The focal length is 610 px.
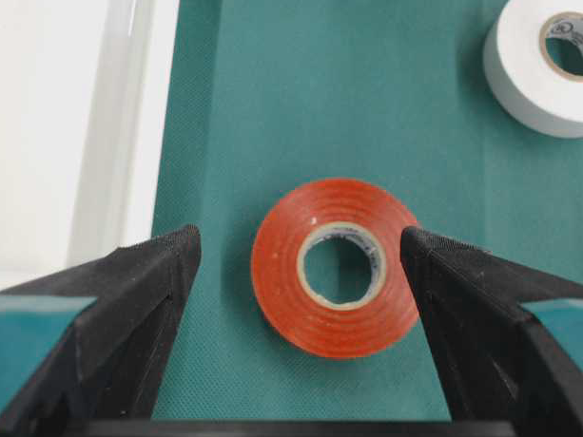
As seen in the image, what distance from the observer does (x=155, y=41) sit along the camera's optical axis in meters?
0.24

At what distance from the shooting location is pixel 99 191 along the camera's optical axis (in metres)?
0.26

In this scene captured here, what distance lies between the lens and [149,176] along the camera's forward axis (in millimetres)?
225

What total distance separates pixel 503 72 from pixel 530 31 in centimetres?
2.5

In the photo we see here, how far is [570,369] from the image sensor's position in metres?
0.09

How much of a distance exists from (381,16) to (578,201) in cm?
13.0

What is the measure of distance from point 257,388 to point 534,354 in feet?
0.58

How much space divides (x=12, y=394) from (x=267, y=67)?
22.9 cm

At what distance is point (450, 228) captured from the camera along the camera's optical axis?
27.4cm

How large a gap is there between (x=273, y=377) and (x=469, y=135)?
144mm

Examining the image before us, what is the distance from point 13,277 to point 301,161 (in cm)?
13.4

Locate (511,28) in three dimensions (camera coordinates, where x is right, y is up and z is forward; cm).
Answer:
(10.3, 8.9, 28.3)

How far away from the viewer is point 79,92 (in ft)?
0.90

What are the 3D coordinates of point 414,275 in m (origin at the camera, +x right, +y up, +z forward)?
(0.032, -0.015, 0.156)

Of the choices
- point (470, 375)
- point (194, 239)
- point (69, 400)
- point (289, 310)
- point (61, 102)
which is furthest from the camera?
point (61, 102)

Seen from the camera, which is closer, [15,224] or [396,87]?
[15,224]

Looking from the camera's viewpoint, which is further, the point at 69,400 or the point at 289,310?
the point at 289,310

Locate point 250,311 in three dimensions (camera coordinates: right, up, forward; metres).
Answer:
(-0.017, -0.039, 0.256)

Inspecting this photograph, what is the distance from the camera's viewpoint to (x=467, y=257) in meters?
0.13

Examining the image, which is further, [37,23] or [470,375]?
[37,23]

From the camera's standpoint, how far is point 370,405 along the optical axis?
0.25m

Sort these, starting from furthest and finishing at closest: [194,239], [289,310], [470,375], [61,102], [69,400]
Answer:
1. [61,102]
2. [289,310]
3. [194,239]
4. [470,375]
5. [69,400]

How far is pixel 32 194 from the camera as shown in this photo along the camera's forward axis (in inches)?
10.24
